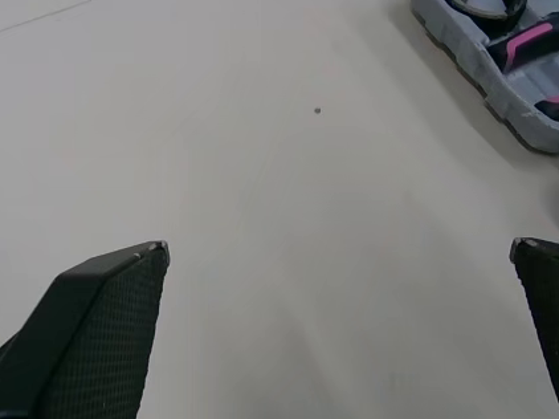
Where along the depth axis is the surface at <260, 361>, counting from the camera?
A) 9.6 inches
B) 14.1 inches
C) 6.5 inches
C) 6.5 inches
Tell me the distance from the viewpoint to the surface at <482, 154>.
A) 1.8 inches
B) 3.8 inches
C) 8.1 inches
C) 8.1 inches
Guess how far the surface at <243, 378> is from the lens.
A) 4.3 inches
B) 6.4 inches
B) 6.4 inches
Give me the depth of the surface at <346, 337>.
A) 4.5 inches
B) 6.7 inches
B) 6.7 inches
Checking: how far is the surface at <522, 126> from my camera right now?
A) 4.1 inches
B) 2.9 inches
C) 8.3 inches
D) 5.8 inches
C) 8.3 inches
